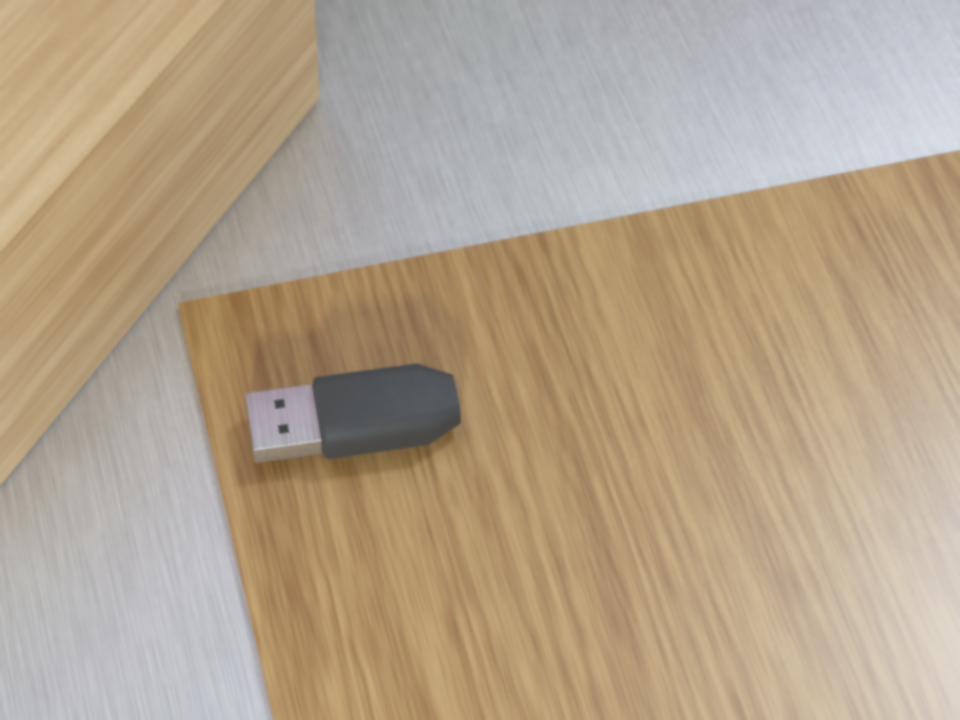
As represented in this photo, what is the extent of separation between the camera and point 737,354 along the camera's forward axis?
37.2 cm

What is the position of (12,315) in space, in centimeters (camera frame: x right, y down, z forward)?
(-7.6, -0.7, 33.1)

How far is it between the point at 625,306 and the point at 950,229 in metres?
0.066

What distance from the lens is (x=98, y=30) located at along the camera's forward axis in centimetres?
34.6

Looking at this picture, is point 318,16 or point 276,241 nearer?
point 276,241

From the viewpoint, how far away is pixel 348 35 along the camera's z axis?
16.45 inches

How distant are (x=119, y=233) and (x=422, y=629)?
3.40 inches

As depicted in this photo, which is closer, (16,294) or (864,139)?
(16,294)

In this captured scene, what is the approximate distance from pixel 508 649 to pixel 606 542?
0.027m

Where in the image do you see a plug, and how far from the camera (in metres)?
(354, 413), 0.352 metres

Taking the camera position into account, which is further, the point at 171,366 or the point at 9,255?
the point at 171,366

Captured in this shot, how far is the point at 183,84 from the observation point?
0.351 meters

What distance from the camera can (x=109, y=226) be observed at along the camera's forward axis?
349 mm

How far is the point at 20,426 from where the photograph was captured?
1.150 ft

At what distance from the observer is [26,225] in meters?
0.323

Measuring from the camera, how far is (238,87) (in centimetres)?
37.1

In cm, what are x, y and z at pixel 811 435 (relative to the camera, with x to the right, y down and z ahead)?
(5.9, 1.3, 36.3)

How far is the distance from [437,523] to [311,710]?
4.0 cm
